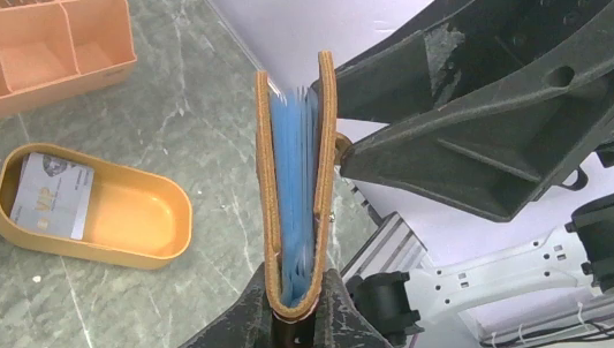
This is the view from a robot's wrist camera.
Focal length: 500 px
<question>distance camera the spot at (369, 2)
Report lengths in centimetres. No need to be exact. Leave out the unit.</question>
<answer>77</answer>
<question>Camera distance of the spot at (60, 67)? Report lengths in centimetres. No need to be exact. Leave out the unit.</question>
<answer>59</answer>
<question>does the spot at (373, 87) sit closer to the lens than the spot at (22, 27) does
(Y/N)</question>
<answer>Y</answer>
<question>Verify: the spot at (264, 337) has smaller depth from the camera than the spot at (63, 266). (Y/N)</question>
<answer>Y</answer>
